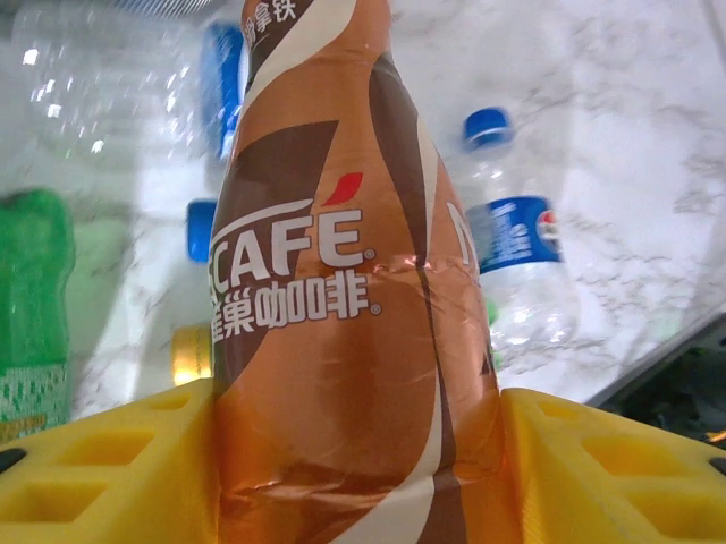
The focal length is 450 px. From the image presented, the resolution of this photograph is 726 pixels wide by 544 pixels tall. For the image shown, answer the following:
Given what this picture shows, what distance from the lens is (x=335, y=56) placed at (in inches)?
3.59

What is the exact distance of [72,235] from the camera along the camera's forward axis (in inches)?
7.14

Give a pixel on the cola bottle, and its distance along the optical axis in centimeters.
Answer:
(512, 244), 25.6 centimeters

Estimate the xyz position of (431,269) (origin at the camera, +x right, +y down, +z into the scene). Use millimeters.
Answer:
(12, 0, 79)

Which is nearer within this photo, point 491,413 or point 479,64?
point 491,413

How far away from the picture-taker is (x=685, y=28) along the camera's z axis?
18.39 inches

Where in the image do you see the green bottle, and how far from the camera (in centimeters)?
(30, 295), 16.2 centimeters

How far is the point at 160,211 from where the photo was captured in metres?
0.232

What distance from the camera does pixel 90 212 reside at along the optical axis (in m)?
0.219

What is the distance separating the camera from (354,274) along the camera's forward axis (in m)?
0.076

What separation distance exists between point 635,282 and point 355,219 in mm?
380

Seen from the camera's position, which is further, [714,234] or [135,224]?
[714,234]

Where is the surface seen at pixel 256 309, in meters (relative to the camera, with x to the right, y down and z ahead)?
(-0.018, 0.007, 0.078)

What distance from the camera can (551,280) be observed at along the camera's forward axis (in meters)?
0.257

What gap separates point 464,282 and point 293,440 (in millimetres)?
41

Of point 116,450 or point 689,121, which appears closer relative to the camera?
point 116,450

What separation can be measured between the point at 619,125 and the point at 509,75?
0.128 meters

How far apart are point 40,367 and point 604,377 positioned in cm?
36.0

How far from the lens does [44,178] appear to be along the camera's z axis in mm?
213
